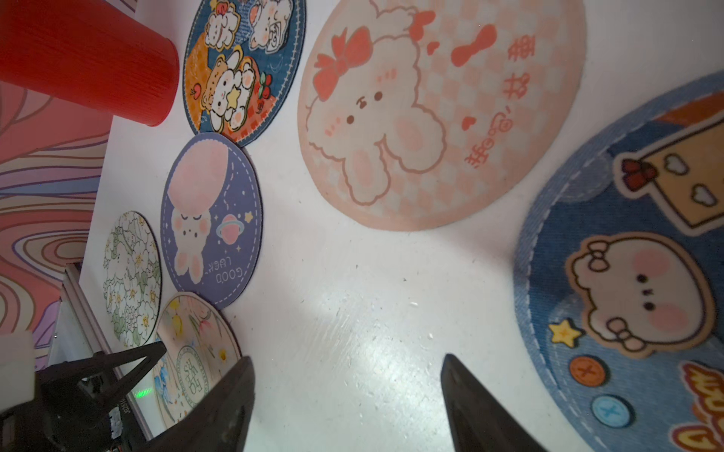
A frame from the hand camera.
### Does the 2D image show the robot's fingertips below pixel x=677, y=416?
no

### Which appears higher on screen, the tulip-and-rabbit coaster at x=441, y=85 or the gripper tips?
the tulip-and-rabbit coaster at x=441, y=85

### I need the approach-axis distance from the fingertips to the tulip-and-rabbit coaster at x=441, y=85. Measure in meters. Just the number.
0.119

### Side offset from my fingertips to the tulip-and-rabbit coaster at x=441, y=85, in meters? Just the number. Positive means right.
0.056

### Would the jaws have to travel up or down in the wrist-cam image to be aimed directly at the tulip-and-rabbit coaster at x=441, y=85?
up

